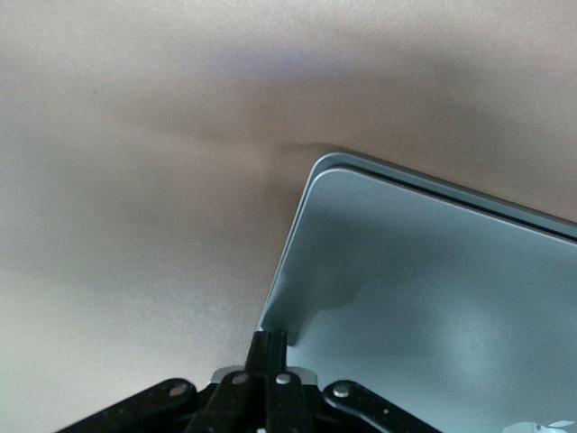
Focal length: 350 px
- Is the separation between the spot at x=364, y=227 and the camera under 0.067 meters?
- no
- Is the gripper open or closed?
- The gripper looks closed.
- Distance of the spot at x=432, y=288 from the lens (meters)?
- about 0.147 meters
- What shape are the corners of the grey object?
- Rounded
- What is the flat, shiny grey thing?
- Possibly a closed laptop
